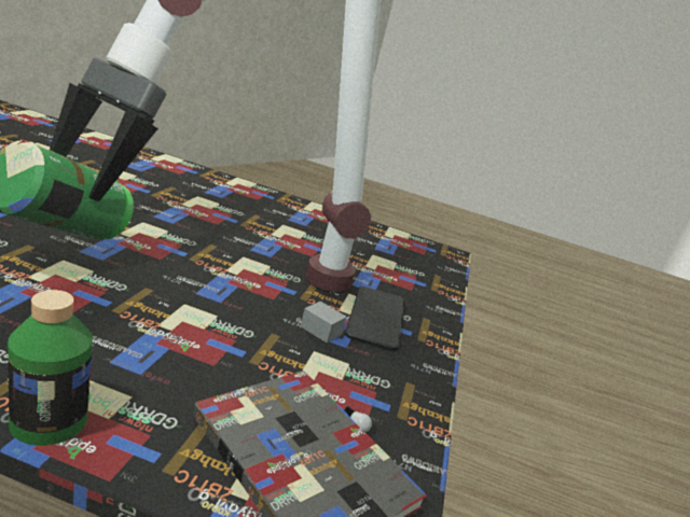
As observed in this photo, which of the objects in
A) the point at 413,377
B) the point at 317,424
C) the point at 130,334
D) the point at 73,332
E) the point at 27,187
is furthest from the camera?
the point at 413,377

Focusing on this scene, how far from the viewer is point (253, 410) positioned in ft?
1.80

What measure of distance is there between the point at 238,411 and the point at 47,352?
186 millimetres

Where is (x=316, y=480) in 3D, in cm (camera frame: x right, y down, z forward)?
(-2.6, 20.1, 48.7)

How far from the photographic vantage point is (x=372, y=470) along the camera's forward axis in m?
0.52

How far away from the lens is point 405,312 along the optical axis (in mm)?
854

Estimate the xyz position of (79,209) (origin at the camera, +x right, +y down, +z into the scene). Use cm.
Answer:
(-31.7, -5.8, 64.7)

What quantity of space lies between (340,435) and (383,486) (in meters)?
0.07

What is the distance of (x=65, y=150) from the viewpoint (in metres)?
0.69

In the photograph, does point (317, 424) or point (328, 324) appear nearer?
point (317, 424)

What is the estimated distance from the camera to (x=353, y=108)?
0.74 m

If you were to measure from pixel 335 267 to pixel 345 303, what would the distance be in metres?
0.06

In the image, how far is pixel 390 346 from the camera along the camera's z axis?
2.425ft

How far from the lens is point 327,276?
839mm

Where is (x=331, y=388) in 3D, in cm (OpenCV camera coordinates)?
(-1.6, 15.4, 63.8)

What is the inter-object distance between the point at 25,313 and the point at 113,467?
0.850 ft

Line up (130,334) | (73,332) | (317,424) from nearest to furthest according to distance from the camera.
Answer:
1. (73,332)
2. (317,424)
3. (130,334)

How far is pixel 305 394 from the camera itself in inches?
23.25

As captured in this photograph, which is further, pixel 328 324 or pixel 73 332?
pixel 328 324

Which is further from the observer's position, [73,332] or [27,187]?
[27,187]

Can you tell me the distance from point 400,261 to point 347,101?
38.9cm

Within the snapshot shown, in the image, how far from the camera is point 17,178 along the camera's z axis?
59.8 centimetres

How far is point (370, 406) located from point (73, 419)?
12.10 inches
